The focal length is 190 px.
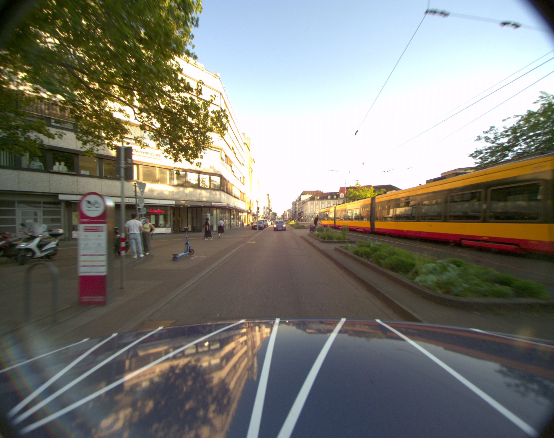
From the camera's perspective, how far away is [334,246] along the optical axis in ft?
33.5

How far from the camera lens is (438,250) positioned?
925 cm

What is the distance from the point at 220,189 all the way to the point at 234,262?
55.7 feet

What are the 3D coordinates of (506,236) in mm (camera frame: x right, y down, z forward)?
(7924, 512, 6760)

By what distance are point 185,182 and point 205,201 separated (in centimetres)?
590

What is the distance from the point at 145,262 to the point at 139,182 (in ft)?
43.6

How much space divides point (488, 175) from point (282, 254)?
28.3ft

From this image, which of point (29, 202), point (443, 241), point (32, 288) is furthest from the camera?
point (29, 202)

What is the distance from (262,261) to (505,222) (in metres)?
8.76

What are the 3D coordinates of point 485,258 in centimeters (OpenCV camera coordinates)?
(756, 138, 710)

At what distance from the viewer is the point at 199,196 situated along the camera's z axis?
70.0 feet

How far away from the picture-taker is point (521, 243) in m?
6.37

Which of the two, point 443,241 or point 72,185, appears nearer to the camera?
point 443,241

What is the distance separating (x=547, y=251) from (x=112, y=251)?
37.7ft

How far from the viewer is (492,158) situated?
19.0 m

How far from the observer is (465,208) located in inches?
412

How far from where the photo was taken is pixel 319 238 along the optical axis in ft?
41.1

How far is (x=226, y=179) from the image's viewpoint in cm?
2453

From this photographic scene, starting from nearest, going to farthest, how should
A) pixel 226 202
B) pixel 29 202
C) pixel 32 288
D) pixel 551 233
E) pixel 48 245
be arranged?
pixel 32 288 < pixel 551 233 < pixel 48 245 < pixel 29 202 < pixel 226 202

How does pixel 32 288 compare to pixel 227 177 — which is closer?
pixel 32 288

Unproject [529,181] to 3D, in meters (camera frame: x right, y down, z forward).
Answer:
(8.03, -1.27, 6.21)

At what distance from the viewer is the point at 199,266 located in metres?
7.18

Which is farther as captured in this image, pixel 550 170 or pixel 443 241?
pixel 443 241
